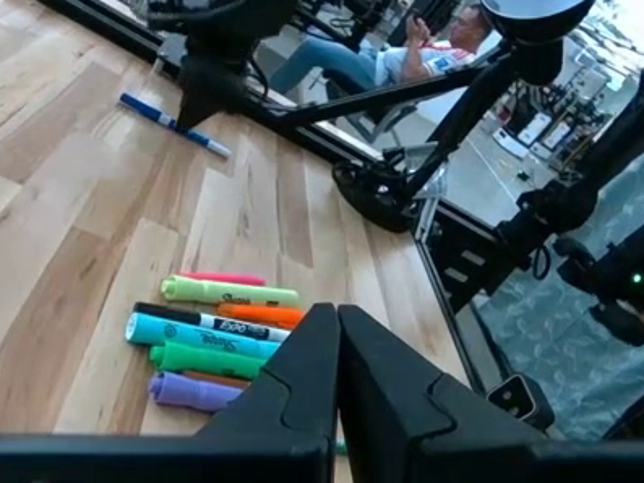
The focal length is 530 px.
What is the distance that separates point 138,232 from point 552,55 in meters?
0.526

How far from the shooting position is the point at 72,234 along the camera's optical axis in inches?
14.85

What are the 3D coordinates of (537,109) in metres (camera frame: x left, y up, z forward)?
(-1.876, 1.155, 4.674)

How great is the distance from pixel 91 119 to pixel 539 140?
469.0 cm

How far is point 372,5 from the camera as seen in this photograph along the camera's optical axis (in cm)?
224.7

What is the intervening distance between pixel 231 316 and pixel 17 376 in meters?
0.163

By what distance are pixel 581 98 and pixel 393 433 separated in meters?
5.323

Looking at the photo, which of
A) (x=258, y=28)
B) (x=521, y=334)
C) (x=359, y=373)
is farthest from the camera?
(x=521, y=334)

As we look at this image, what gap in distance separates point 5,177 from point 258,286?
21.1cm

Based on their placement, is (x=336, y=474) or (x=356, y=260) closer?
(x=336, y=474)

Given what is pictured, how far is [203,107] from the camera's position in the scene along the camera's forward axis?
0.540 meters

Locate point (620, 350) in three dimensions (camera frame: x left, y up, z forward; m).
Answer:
(-1.336, -0.492, 2.414)

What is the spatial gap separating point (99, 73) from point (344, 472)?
1.671 feet

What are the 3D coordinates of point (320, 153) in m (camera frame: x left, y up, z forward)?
(0.004, 0.135, 0.808)

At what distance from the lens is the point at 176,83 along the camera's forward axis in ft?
2.321

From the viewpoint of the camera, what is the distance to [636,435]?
2252 millimetres

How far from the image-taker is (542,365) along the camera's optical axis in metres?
2.751

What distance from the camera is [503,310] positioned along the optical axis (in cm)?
310.9

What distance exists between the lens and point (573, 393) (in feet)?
8.349

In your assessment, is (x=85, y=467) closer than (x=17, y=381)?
Yes

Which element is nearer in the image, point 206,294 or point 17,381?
point 17,381

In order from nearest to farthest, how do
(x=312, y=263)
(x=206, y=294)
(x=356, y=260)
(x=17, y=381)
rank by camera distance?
1. (x=17, y=381)
2. (x=206, y=294)
3. (x=312, y=263)
4. (x=356, y=260)

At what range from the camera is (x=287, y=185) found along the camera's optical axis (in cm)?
66.0
